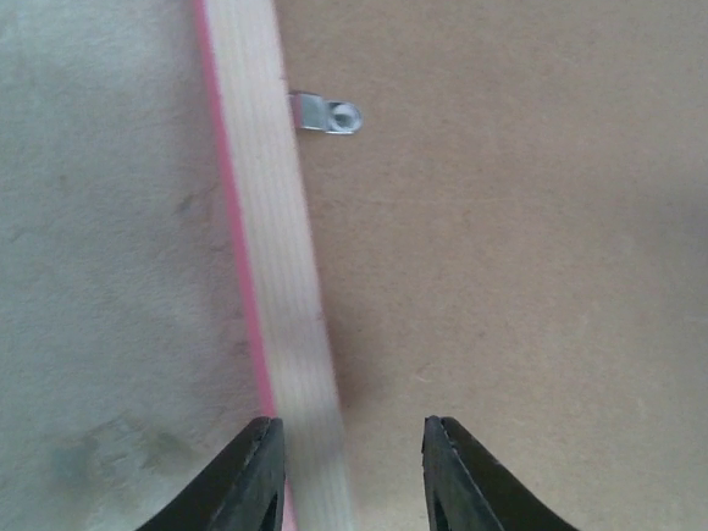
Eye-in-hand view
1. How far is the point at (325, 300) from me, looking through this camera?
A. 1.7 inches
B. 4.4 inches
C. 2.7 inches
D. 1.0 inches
B
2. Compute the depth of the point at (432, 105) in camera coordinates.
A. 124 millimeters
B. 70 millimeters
A
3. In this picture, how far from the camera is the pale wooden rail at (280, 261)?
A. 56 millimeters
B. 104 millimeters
B
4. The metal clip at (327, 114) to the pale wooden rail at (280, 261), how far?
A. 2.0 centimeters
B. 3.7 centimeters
B
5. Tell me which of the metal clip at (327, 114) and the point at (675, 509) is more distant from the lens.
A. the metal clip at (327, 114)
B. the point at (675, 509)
B
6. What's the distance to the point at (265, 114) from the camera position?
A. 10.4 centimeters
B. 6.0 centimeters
A
